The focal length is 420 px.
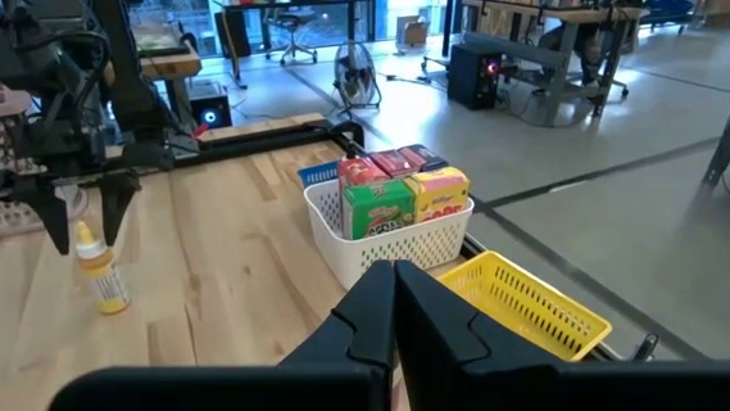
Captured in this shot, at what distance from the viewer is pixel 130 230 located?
0.636m

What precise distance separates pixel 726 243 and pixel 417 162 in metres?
2.211

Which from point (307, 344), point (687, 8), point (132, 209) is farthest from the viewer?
point (687, 8)

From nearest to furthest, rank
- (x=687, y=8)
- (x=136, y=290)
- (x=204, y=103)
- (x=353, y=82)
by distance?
1. (x=136, y=290)
2. (x=204, y=103)
3. (x=353, y=82)
4. (x=687, y=8)

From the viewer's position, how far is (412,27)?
16.513 ft

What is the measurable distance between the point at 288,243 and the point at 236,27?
4340 millimetres

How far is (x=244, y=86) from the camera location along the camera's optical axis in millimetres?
4007

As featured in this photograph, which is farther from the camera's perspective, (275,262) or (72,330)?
(275,262)

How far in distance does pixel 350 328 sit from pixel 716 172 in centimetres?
316.2

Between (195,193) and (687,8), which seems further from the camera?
(687,8)

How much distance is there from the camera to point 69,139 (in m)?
0.403

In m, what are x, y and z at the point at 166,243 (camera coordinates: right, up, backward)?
(-0.291, -0.055, -0.606)

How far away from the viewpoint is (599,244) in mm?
1987

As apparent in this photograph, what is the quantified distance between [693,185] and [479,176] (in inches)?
48.77

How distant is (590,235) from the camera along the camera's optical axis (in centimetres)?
204.8

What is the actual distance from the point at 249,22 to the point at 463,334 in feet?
16.481

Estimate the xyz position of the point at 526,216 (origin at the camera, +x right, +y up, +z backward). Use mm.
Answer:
(844, -57, -2192)

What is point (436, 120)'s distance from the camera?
3392 mm

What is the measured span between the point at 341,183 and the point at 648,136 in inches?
130.50

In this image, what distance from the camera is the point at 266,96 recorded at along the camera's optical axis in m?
3.726

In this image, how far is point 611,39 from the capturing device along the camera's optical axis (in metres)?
3.142

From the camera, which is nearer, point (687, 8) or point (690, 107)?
point (690, 107)

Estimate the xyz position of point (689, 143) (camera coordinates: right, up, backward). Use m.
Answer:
(2.307, 0.441, -2.976)
